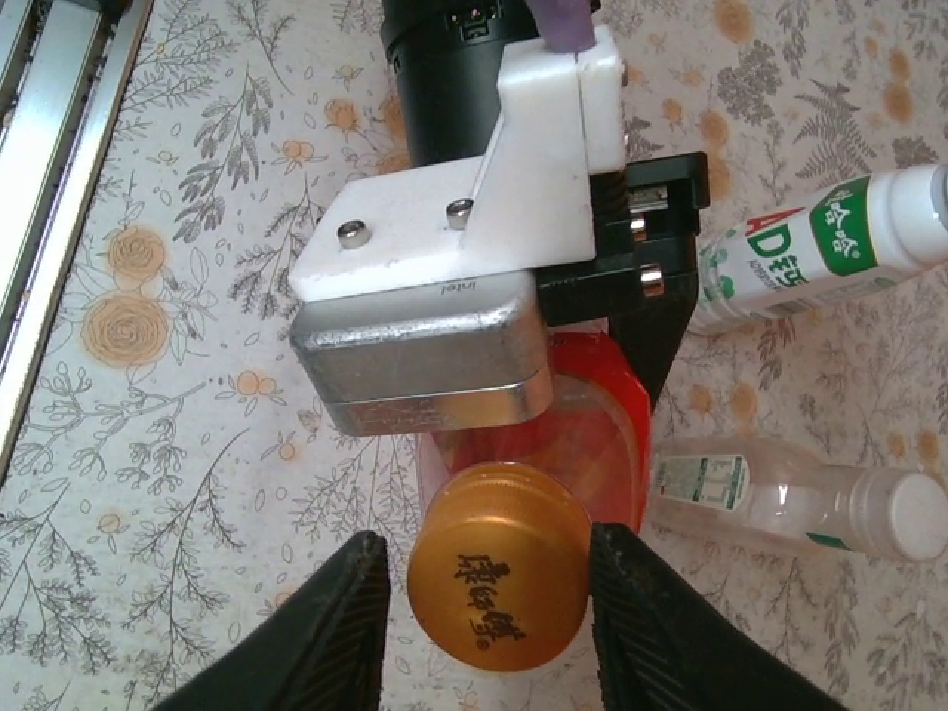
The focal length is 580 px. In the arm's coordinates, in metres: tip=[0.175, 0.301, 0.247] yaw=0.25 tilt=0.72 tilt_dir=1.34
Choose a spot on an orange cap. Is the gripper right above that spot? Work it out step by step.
Orange cap: at (496, 569)
Where the gripper would land: (488, 554)
Error right in the image ≈ 0.000 m
Error up in the image ≈ -0.002 m
Image right, in the arm's axes = (cos(yaw), sin(yaw)) = (cos(0.25), sin(0.25)) = (0.969, 0.247)
Image up, in the arm's axes = (-sin(yaw), cos(yaw)) = (-0.247, 0.969)
Move = error right · image right + error up · image up = 0.000 · (0.969, 0.247) + (-0.002) · (-0.247, 0.969) = (0.000, -0.002) m
Target = tip + move = (0.175, 0.301) + (0.000, -0.002) = (0.175, 0.299) m
Length of the move = √(0.000² + (-0.002)²) = 0.002 m
Lined up (within 0.02 m)? 0.002 < 0.02, so yes
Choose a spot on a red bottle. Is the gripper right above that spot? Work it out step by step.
Red bottle: at (591, 430)
Where the gripper would land: (488, 554)
Error right in the image ≈ 0.033 m
Error up in the image ≈ 0.021 m
Image right, in the arm's axes = (cos(yaw), sin(yaw)) = (cos(0.25), sin(0.25)) = (0.969, 0.247)
Image up, in the arm's axes = (-sin(yaw), cos(yaw)) = (-0.247, 0.969)
Move = error right · image right + error up · image up = 0.033 · (0.969, 0.247) + 0.021 · (-0.247, 0.969) = (0.027, 0.028) m
Target = tip + move = (0.175, 0.301) + (0.027, 0.028) = (0.202, 0.329) m
Length of the move = √(0.027² + 0.028²) = 0.039 m
Lined up (within 0.02 m)? 0.039 ≥ 0.02, so no
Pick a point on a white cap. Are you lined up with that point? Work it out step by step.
White cap: at (907, 514)
Where the gripper would land: (488, 554)
Error right in the image ≈ 0.223 m
Error up in the image ≈ -0.013 m, ignoring height (the point only appears above the landing spot because of the viewpoint)
Image right, in the arm's axes = (cos(yaw), sin(yaw)) = (cos(0.25), sin(0.25)) = (0.969, 0.247)
Image up, in the arm's axes = (-sin(yaw), cos(yaw)) = (-0.247, 0.969)
Move = error right · image right + error up · image up = 0.223 · (0.969, 0.247) + (-0.013) · (-0.247, 0.969) = (0.219, 0.042) m
Target = tip + move = (0.175, 0.301) + (0.219, 0.042) = (0.394, 0.343) m
Length of the move = √(0.219² + 0.042²) = 0.223 m
Lined up (within 0.02 m)? 0.223 ≥ 0.02, so no
